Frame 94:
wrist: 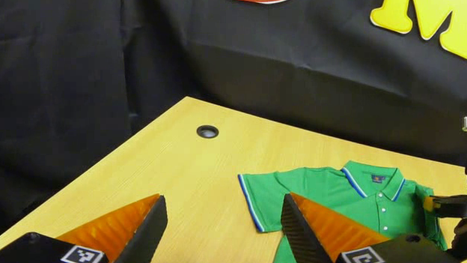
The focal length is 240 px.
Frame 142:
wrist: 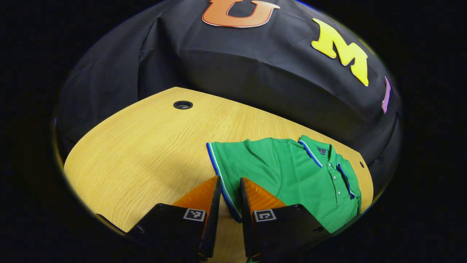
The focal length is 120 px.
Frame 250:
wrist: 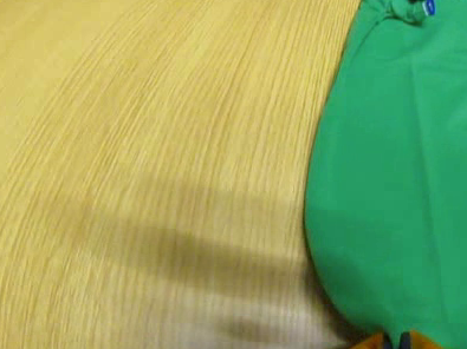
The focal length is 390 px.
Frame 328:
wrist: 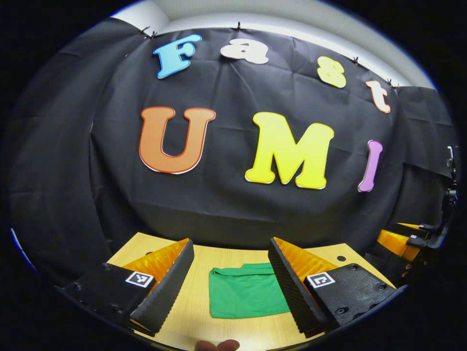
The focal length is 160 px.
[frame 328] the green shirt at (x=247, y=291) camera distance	13.3 inches
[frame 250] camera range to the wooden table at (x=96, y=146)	7.5 inches
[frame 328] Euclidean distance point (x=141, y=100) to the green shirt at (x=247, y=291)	34.8 inches
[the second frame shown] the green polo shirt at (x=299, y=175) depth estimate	6.6 inches
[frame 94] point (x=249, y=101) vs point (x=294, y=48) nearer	point (x=294, y=48)
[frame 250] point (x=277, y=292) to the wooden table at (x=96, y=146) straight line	4.8 inches
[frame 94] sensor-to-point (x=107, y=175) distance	14.2 inches
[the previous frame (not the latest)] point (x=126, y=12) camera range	10.4 inches
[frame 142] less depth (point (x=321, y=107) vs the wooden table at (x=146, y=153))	the wooden table at (x=146, y=153)
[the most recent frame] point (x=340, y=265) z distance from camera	16.4 inches
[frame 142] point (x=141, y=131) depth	6.0 inches
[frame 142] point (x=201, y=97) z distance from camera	13.2 inches
